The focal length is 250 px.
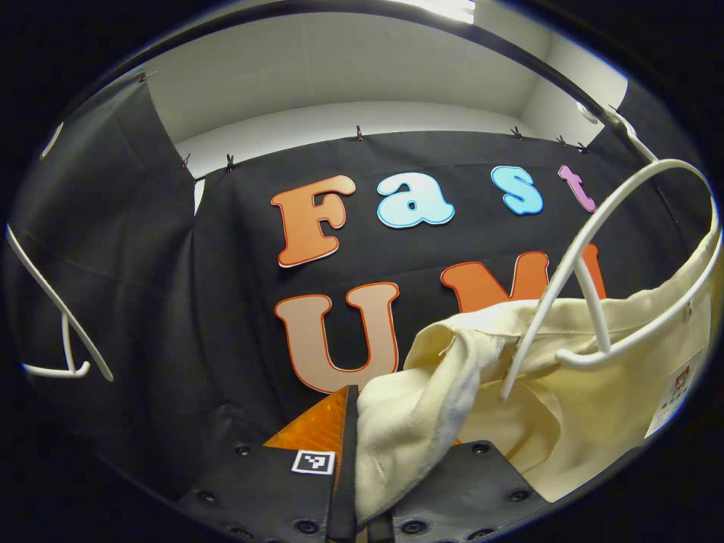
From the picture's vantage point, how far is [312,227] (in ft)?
2.26

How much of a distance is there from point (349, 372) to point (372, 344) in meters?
0.10

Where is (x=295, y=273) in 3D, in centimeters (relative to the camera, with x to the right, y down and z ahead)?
(-18.4, 0.6, 64.8)

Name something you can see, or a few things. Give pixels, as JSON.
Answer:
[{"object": "cream shirt", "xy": [559, 393]}, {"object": "white hanger", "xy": [605, 249]}]

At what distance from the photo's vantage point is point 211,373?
0.53 m

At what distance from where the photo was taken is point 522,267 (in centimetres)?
56.9

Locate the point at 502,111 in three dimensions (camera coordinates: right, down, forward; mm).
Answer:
(1403, -1830, 1575)

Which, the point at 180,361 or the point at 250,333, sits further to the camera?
the point at 250,333

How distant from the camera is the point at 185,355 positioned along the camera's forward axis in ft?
1.62

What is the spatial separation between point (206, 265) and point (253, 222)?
22.2cm

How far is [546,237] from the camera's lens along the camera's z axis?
1.931 ft

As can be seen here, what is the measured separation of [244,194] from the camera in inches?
29.81

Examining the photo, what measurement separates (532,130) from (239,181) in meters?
2.60

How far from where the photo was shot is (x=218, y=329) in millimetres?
591

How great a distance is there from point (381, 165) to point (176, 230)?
757 mm

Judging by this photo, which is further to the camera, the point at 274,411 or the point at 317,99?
the point at 317,99

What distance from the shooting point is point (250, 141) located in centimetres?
124.8

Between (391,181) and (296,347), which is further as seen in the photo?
(391,181)
